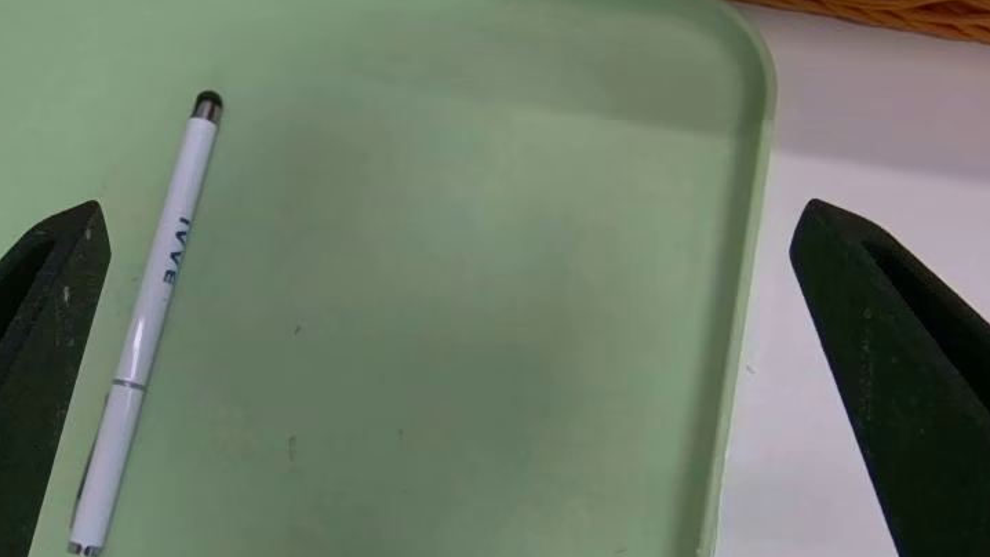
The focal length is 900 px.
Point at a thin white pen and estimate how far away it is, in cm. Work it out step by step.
Position in the image: (149, 317)
Edge pixels: (82, 554), (208, 91)
Size in pixels = √((208 - 82)² + (554 - 91)²) = 480 px
Physical size ≈ 14.1 cm
Distance from the camera = focal length × physical size / size in pixels = 900 × 14.1 / 480 = 26.4 cm
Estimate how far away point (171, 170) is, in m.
0.277
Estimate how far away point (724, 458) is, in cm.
23.7
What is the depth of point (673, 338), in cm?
24.7
